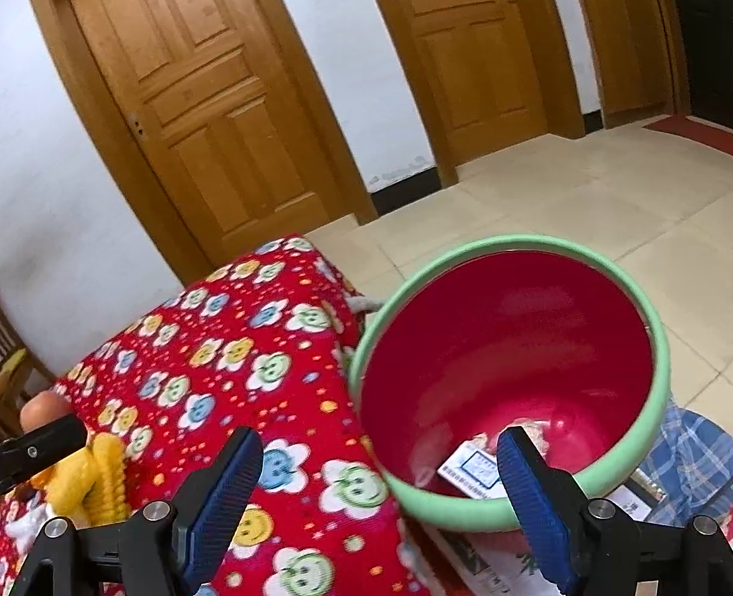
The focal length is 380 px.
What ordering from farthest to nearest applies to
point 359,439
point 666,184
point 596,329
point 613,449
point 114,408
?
point 666,184 > point 114,408 > point 596,329 > point 359,439 > point 613,449

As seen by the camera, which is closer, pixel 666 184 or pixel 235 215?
pixel 666 184

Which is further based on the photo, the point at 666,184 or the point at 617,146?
the point at 617,146

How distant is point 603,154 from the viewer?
159.7 centimetres

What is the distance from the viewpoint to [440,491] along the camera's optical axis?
14.32 inches

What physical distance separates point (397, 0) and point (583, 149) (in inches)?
47.21

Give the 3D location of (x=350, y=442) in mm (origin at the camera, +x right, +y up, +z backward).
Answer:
(-10, -83, -213)

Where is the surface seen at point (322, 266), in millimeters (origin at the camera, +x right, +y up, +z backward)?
(-49, 35, -423)

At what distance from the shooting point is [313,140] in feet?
5.735

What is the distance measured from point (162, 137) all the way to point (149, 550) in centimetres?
196.3

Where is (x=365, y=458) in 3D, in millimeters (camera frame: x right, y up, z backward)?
(-1, -90, -204)

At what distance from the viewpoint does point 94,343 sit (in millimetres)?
1679

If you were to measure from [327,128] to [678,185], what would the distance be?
1.541m

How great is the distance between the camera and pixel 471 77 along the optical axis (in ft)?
5.756

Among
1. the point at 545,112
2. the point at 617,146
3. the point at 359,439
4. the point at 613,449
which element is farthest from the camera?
the point at 545,112

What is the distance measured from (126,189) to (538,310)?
66.99 inches

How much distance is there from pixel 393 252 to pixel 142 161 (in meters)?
1.283

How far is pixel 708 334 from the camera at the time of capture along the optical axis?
2.243 feet

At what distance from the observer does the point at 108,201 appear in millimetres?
1400

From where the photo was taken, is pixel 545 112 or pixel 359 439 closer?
pixel 359 439

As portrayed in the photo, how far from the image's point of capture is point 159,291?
1.682 m

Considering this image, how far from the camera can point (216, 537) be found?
0.232 ft

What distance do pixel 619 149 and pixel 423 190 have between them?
1.095m
